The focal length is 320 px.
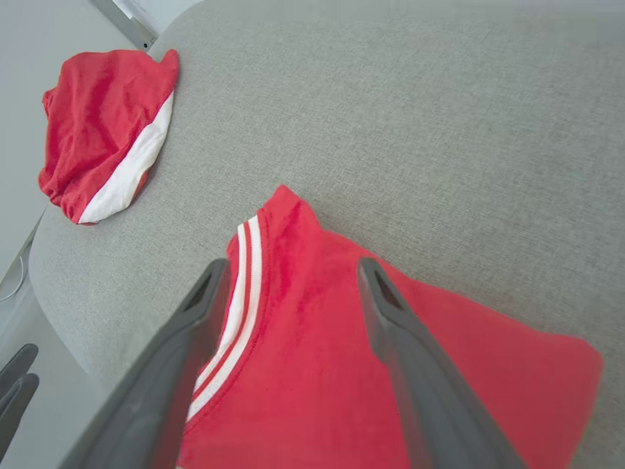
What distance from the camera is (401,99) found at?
0.238 m

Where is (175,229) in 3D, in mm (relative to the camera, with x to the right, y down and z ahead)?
(-123, -4, 281)

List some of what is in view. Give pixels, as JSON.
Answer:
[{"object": "garment", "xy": [344, 365]}]

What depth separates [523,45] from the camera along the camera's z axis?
0.227 metres

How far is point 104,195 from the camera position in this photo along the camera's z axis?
306 mm

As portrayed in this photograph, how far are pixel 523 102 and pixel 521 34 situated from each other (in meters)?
0.070

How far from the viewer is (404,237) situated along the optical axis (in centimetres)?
20.0

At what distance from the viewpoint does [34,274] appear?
39.3 centimetres

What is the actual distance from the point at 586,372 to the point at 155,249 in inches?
11.95

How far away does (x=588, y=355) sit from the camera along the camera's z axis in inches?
5.32

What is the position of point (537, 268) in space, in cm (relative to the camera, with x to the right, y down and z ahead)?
(11.9, 1.8, 17.0)

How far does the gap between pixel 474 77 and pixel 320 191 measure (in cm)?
13.6

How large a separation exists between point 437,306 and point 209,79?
0.323 m

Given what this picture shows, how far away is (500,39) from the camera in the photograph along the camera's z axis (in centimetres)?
23.6

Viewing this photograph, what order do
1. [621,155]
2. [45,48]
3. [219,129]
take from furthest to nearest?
[45,48] > [219,129] > [621,155]

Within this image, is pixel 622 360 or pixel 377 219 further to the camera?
pixel 377 219

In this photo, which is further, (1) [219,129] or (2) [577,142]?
(1) [219,129]

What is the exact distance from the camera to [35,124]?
2.593ft
